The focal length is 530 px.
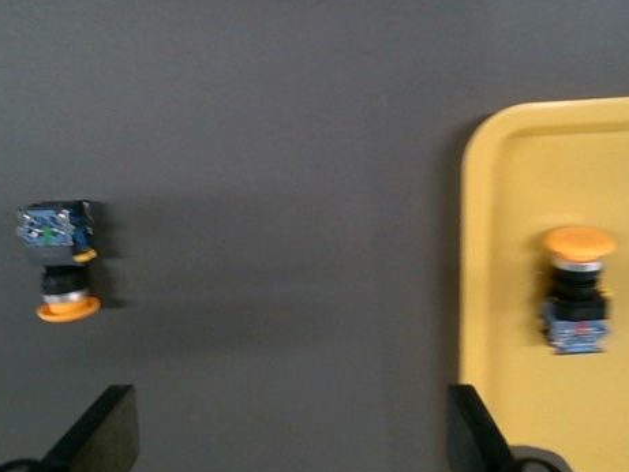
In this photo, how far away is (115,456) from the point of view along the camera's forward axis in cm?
13.8

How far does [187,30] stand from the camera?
32.5 cm

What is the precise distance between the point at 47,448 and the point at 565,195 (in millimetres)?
437

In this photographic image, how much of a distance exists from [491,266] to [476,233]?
4.8cm

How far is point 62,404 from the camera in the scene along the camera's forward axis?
41.6 centimetres

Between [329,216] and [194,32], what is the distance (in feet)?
0.478

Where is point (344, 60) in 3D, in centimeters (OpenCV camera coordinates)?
(1.9, -10.9, 32.5)

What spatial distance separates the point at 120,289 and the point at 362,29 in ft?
0.805

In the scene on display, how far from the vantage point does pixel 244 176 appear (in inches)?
13.84

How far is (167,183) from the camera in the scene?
0.356m

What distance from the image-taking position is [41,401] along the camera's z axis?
1.367ft

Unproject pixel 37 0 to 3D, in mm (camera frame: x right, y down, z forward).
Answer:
(-174, -148, 324)

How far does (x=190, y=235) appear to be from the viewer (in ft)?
1.203

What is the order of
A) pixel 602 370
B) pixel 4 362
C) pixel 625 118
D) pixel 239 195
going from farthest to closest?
pixel 4 362, pixel 602 370, pixel 239 195, pixel 625 118

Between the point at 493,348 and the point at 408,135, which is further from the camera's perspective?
the point at 493,348

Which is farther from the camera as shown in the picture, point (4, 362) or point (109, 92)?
point (4, 362)

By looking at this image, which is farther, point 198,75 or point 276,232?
point 276,232

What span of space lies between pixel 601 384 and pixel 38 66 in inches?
17.54

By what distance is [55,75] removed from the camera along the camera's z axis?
338mm

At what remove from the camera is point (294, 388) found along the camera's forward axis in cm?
39.9

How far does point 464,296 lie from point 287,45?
19.4cm

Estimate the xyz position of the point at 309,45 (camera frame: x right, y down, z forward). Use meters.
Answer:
(-0.003, -0.118, 0.323)

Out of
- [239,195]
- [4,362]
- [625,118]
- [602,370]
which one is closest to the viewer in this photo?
[625,118]
